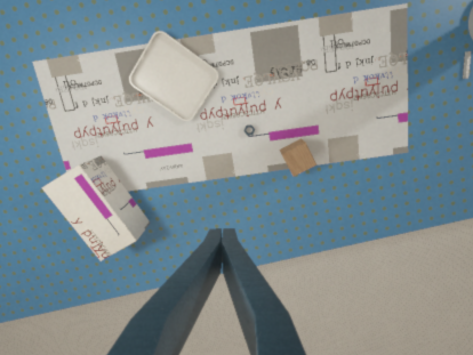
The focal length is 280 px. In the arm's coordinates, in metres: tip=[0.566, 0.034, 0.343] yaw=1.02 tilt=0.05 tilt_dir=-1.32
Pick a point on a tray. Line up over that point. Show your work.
Tray: at (173, 77)
Going straight down, the gripper lands at: (238, 148)
Gap right in the image ≈ -0.101 m
Gap up in the image ≈ 0.114 m
Image right, in the arm's axes = (cos(yaw), sin(yaw)) = (cos(1.02), sin(1.02)) = (0.523, 0.852)
Image up, in the arm's axes = (-sin(yaw), cos(yaw)) = (-0.852, 0.523)
Move = gap right × image right + gap up × image up = -0.101 × (0.523, 0.852) + 0.114 × (-0.852, 0.523) = (-0.150, -0.026) m
Goal = tip + move = (0.566, 0.034) + (-0.150, -0.026) = (0.416, 0.008) m
Distance to move = √((-0.150)² + (-0.026)²) = 0.152 m
Lined up before moving (within 0.02 m)? 0.152 ≥ 0.02, so no
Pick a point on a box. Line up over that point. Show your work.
Box: at (98, 207)
Going straight down, the gripper lands at: (238, 148)
Gap right in the image ≈ -0.209 m
Gap up in the image ≈ -0.076 m
Image right, in the arm's axes = (cos(yaw), sin(yaw)) = (cos(1.02), sin(1.02)) = (0.523, 0.852)
Image up, in the arm's axes = (-sin(yaw), cos(yaw)) = (-0.852, 0.523)
Move = gap right × image right + gap up × image up = -0.209 × (0.523, 0.852) + (-0.076) × (-0.852, 0.523) = (-0.045, -0.218) m
Goal = tip + move = (0.566, 0.034) + (-0.045, -0.218) = (0.521, -0.184) m
Distance to move = √((-0.045)² + (-0.218)²) = 0.223 m
Lined up before moving (within 0.02 m)? 0.223 ≥ 0.02, so no
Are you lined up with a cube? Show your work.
Cube: at (297, 156)
Going straight down, the gripper lands at: (238, 148)
Gap right in the image ≈ 0.090 m
Gap up in the image ≈ -0.006 m
Image right, in the arm's axes = (cos(yaw), sin(yaw)) = (cos(1.02), sin(1.02)) = (0.523, 0.852)
Image up, in the arm's axes = (-sin(yaw), cos(yaw)) = (-0.852, 0.523)
Move = gap right × image right + gap up × image up = 0.090 × (0.523, 0.852) + (-0.006) × (-0.852, 0.523) = (0.052, 0.074) m
Goal = tip + move = (0.566, 0.034) + (0.052, 0.074) = (0.618, 0.108) m
Distance to move = √(0.052² + 0.074²) = 0.090 m
Lined up (within 0.02 m)? 0.090 ≥ 0.02, so no
